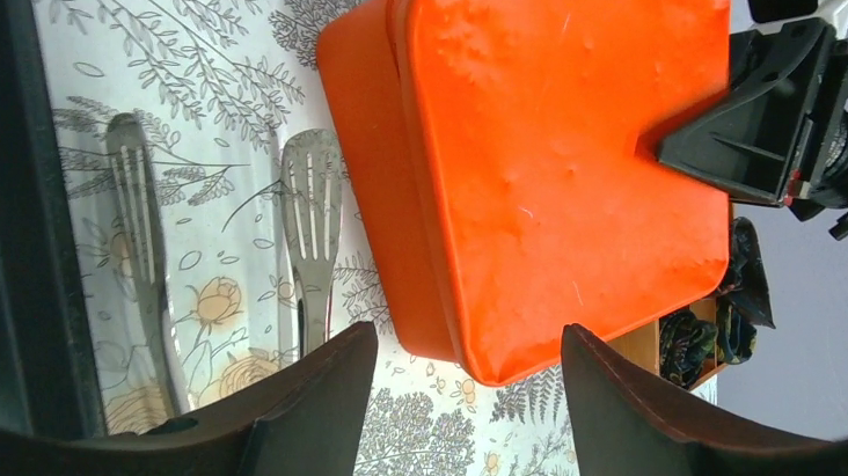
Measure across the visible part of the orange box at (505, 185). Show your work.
Real size ≈ 19.4 cm
Endpoints: (352, 185), (703, 185)
Size in the image = 703 - 352 = 351 px
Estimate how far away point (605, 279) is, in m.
0.27
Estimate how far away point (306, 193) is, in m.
0.23
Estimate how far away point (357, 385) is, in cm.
12.8
